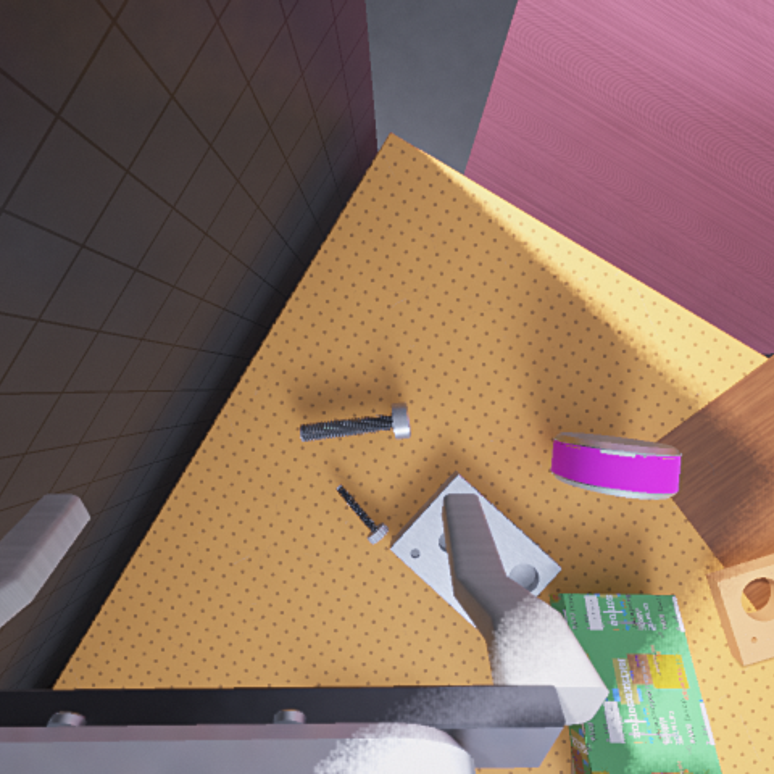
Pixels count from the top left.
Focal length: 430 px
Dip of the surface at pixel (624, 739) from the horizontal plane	27 deg
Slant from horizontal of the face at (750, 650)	0 deg
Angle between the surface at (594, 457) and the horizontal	42 deg
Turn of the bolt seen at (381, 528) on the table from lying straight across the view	49 deg
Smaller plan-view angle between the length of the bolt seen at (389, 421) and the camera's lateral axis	7 deg
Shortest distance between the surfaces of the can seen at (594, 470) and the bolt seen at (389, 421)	0.112m
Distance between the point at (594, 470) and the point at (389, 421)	0.155m
